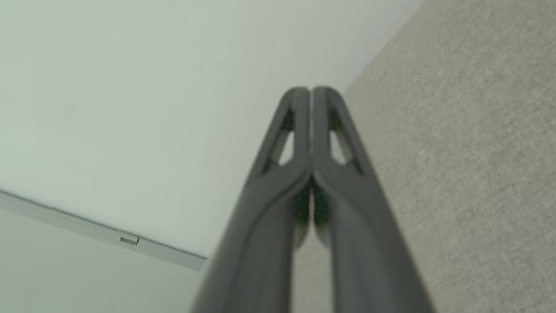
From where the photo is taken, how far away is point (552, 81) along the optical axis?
0.233m

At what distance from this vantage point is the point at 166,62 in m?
0.730

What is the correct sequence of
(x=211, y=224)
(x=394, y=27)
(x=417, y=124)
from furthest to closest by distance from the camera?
(x=211, y=224), (x=394, y=27), (x=417, y=124)

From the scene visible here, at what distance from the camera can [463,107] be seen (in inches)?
11.56

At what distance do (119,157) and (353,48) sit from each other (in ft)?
1.584

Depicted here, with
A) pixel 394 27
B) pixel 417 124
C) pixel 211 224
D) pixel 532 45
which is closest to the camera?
pixel 532 45

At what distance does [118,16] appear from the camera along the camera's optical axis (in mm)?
680

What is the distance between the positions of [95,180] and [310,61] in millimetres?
509

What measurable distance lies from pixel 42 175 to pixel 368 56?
0.674 meters

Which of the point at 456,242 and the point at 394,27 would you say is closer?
the point at 456,242

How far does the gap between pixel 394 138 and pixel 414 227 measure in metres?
0.086

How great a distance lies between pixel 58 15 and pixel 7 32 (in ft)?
0.321

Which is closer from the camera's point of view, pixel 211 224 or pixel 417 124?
pixel 417 124

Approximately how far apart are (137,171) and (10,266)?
1.036ft

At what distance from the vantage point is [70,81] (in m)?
0.785

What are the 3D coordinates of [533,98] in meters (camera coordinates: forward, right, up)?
(0.241, 0.132, 0.029)

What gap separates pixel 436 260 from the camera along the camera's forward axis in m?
0.270

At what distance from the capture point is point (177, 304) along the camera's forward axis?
1092 millimetres

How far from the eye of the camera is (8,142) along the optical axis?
911 mm

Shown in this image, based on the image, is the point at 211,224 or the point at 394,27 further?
the point at 211,224

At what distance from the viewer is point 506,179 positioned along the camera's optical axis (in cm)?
24.0

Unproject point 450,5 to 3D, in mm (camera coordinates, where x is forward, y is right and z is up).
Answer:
(374, 140, 122)

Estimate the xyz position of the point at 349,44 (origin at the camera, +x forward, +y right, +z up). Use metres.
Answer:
(0.660, 0.100, 0.157)
